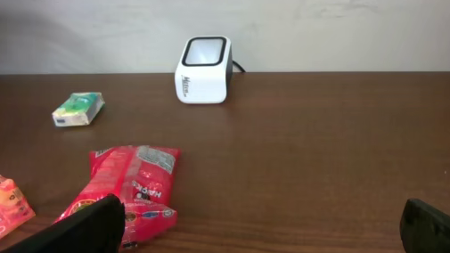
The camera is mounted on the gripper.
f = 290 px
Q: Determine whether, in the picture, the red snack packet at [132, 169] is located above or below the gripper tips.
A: above
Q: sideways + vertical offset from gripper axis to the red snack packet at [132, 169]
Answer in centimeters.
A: 13.8 cm to the left, then 11.8 cm down
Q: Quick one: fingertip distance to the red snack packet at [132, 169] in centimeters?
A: 25.4 cm
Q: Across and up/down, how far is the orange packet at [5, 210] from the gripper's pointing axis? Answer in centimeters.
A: 25.4 cm to the left, then 14.1 cm down
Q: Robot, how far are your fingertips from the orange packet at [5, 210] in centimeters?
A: 32.3 cm
